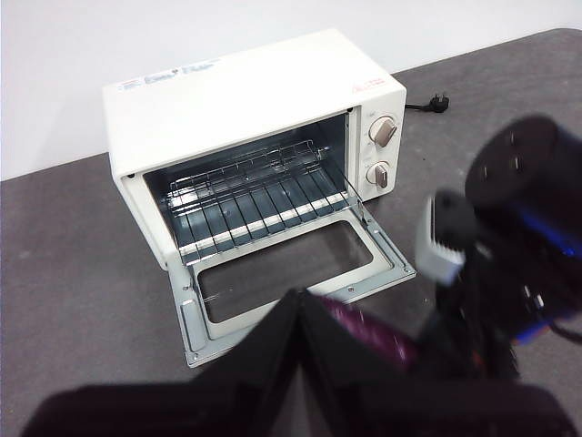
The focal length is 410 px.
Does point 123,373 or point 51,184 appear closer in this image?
point 123,373

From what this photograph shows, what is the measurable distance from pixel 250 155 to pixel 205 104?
18.0 centimetres

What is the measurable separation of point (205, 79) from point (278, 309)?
0.508 metres

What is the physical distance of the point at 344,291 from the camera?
19.87 inches

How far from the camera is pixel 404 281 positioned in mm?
560

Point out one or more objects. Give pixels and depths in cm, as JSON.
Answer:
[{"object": "cream-white oven", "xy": [236, 81], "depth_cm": 55.0}]

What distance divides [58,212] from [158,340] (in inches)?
13.21

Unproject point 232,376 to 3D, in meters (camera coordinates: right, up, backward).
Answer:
(-0.013, -0.030, -0.080)

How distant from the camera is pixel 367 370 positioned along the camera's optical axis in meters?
0.082

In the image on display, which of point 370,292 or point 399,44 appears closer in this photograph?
point 370,292

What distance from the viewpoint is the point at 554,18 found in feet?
3.246

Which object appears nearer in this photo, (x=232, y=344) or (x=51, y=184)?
(x=232, y=344)

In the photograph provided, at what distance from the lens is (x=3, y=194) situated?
2.474 ft

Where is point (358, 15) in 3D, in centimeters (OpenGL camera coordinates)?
(11.8, 39.8, -80.8)

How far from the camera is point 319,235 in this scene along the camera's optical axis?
0.627 meters

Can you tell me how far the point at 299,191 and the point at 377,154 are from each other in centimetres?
13.5

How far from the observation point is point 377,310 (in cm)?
53.4

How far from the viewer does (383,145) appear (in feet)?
1.781
